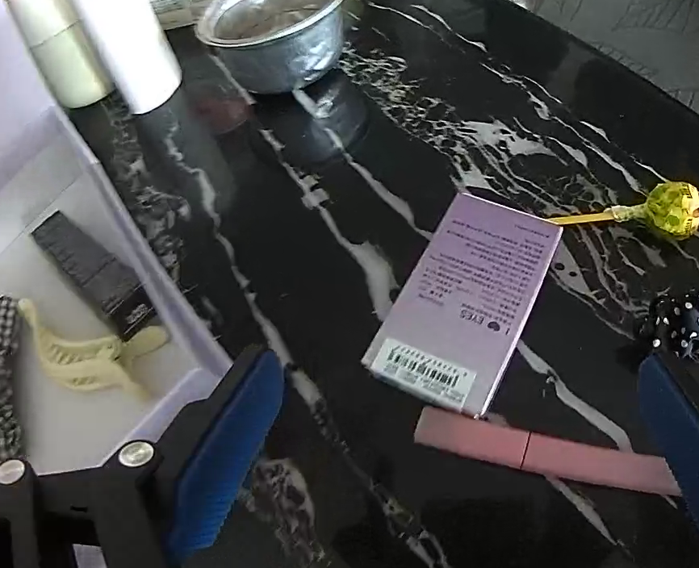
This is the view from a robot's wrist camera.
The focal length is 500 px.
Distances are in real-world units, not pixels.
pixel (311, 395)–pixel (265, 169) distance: 13.1 centimetres
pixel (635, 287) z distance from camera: 19.1 centimetres
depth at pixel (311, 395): 20.4 centimetres
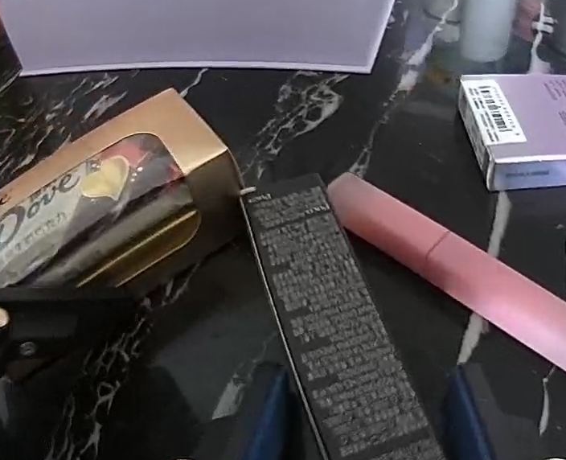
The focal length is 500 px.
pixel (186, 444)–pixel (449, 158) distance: 13.1 centimetres
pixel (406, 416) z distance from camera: 10.0 centimetres
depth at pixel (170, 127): 14.8 centimetres
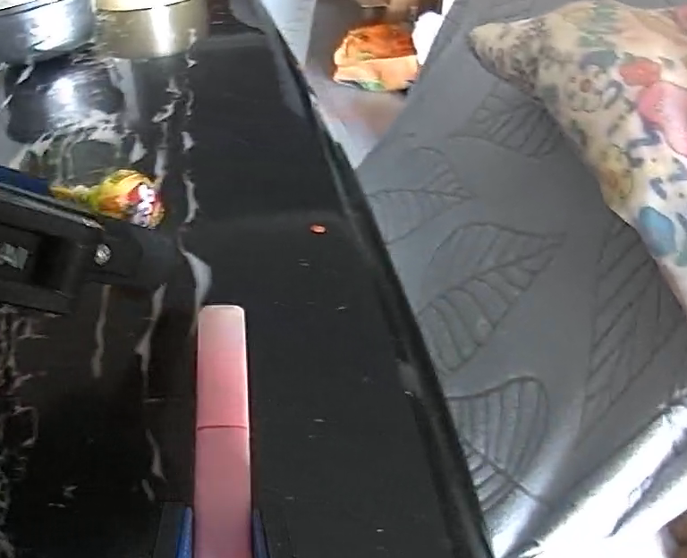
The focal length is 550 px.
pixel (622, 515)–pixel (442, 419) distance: 16.0 centimetres
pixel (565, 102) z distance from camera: 21.2 centimetres
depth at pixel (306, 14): 61.0 centimetres
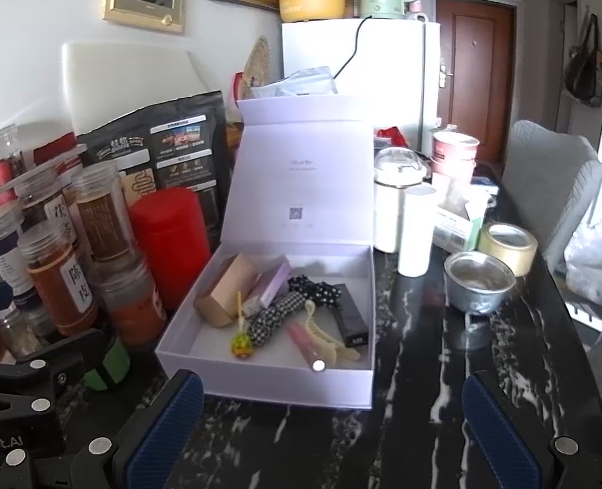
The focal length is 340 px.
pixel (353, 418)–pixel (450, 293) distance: 21.7 centimetres
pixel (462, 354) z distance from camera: 35.1 centimetres
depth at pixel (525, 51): 249.1 centimetres
